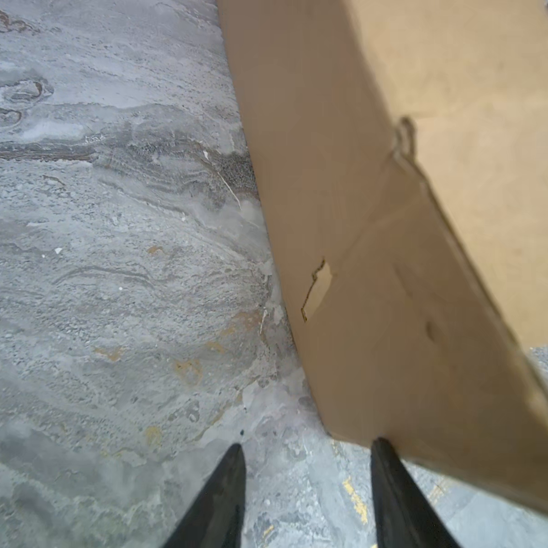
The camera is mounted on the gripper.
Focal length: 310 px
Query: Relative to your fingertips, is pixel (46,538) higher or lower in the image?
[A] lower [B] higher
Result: A
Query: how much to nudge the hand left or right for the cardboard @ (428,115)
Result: right 2.0 centimetres
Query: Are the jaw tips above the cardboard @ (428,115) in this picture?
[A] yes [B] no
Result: B
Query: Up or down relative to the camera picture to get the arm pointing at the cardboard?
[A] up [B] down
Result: A
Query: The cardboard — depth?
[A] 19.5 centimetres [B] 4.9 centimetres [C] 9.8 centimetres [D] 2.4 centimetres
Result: B
